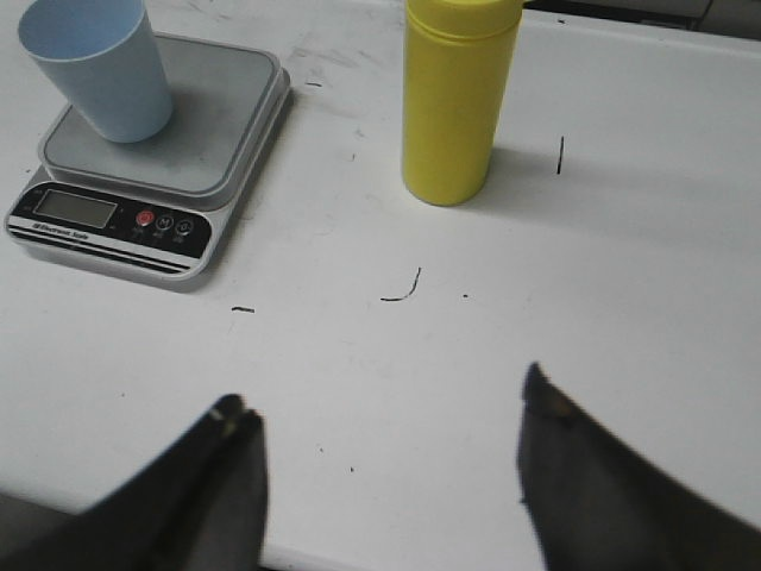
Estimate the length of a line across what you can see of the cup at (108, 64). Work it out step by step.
Physical size ~ 6.6 cm
Edge pixels: (52, 82), (158, 49)
Size in pixels = sqrt((158 - 52)**2 + (82 - 49)**2) = 111 px
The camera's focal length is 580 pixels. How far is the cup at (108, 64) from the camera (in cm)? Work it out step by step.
Depth = focal length * physical size / size in pixels = 580 * 6.6 / 111 = 34.5 cm
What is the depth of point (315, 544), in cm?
9.2
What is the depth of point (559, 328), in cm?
37.9
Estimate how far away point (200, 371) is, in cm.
36.9
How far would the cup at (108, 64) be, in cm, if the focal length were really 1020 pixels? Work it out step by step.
Depth = focal length * physical size / size in pixels = 1020 * 6.6 / 111 = 60.6 cm
